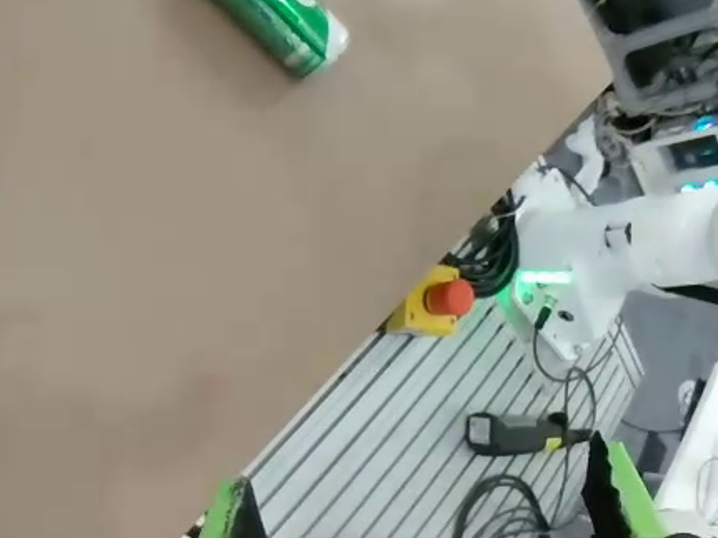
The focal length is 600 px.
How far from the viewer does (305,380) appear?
44.8 centimetres

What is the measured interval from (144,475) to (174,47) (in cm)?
29.9

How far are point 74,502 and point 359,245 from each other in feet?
0.95

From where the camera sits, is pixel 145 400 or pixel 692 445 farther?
pixel 692 445

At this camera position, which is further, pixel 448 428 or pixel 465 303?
pixel 448 428

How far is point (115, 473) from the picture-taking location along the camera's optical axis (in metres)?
0.36

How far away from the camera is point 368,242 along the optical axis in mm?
493

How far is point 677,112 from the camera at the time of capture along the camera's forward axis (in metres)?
2.27

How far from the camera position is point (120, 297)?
0.37 metres

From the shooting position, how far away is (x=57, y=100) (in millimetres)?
356

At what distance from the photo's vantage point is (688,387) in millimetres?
2542

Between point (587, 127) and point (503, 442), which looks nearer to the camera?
point (503, 442)

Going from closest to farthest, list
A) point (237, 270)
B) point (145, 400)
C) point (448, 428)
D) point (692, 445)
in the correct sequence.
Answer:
1. point (145, 400)
2. point (237, 270)
3. point (448, 428)
4. point (692, 445)

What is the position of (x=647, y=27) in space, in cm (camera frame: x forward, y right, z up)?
(216.7, 116.9, 101.6)

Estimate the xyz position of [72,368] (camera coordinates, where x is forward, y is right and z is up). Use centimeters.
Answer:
(35.0, -18.2, -6.1)

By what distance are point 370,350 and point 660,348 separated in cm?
217.9

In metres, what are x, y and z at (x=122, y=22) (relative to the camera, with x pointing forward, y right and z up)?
(0.385, -0.169, 0.176)

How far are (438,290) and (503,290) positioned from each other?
0.18 m

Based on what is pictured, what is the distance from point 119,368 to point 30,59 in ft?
0.70

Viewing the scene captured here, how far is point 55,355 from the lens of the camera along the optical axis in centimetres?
34.5

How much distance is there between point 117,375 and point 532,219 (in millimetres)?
574

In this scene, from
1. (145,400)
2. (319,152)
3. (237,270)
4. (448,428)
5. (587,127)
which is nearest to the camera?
(145,400)

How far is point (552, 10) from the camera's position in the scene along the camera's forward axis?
687mm
